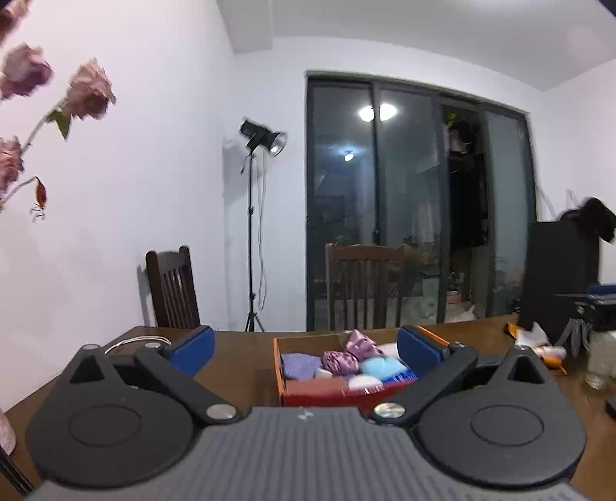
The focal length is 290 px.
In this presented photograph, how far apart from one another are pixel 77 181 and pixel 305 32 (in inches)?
88.53

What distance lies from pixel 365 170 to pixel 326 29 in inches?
50.86

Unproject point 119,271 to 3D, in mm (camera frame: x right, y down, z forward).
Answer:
(-556, 42, 723)

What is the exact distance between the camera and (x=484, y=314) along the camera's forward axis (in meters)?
2.362

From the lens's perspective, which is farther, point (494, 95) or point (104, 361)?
point (494, 95)

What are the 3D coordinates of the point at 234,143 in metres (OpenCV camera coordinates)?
(-0.539, -0.842, 1.973)

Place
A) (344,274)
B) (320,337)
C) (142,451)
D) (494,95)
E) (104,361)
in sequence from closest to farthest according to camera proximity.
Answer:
(142,451) < (104,361) < (320,337) < (344,274) < (494,95)

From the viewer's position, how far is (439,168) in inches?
85.80

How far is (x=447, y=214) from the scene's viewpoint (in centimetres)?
218.6

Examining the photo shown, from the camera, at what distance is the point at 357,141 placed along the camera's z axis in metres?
2.167

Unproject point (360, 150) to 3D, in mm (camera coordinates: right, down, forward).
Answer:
(433, -859, 2176)

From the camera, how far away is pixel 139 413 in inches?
2.03

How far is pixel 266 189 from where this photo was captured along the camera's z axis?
2023 millimetres

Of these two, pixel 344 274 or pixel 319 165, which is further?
pixel 319 165

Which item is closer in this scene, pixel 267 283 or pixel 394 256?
pixel 394 256

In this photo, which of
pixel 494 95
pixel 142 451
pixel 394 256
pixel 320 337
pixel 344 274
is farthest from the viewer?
pixel 494 95

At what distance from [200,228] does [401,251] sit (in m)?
1.075

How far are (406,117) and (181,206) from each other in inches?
76.70

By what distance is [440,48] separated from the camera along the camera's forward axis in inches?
75.38

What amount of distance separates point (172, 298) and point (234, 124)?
4.996ft

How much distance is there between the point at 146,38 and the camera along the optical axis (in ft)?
2.166

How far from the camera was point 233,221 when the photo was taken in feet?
6.659

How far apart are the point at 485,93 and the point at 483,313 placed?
2.144 meters
